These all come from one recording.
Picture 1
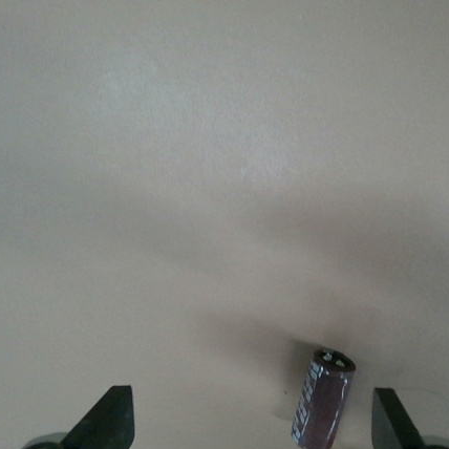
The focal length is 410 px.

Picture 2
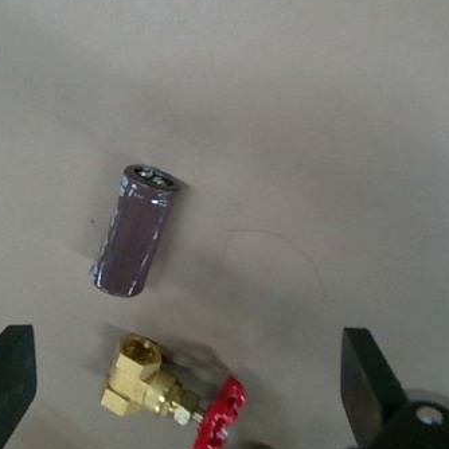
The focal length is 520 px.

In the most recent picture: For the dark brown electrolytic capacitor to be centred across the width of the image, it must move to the right.
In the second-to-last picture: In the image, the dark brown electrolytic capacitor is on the right.
